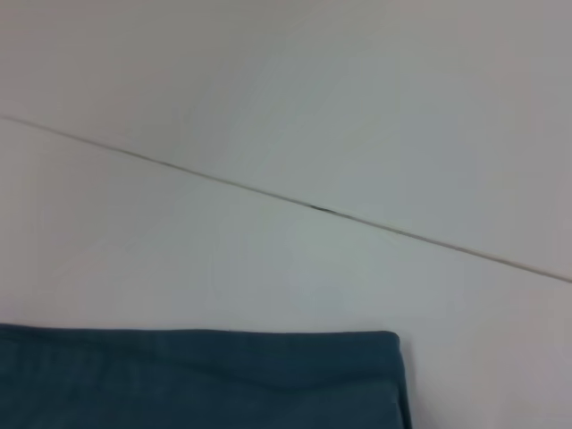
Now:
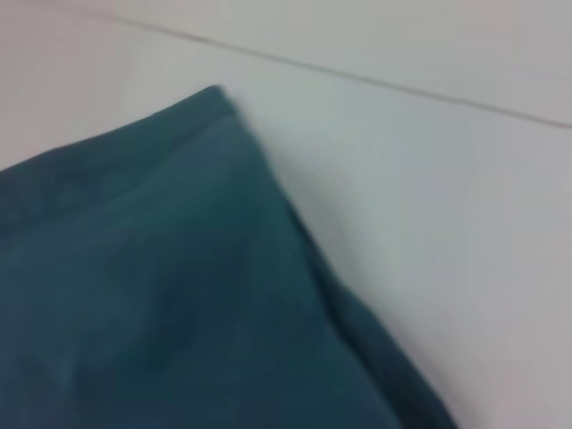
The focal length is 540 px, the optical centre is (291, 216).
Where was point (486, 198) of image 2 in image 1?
out of view
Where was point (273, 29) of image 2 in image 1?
[413, 193]
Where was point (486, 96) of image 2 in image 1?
out of view
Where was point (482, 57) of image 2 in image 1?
out of view
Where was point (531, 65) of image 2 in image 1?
out of view
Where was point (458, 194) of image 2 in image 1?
out of view
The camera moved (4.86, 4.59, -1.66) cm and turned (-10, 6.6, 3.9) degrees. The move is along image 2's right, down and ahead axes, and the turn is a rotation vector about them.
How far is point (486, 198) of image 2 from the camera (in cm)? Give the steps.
Match in image 1: out of view, so can't triangulate
Estimated depth ≈ 32.0 cm
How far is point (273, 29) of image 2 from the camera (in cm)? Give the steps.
Match in image 1: (413, 193)
Lens distortion: small
Without the rotation = (413, 193) rotated by (10, -6.6, -3.9) degrees = (346, 92)
Shift in x = 346 − 273 = 73 px
Pixels from centre = 346 − 291 = 55 px
Depth = (focal length × move right − pixels from centre × move ahead) / shift = (540 × 4.86 − 55 × (-1.66)) / 73 = (2624.4 − (-91.3)) / 73 = 2715.7 / 73 = 37.2 cm
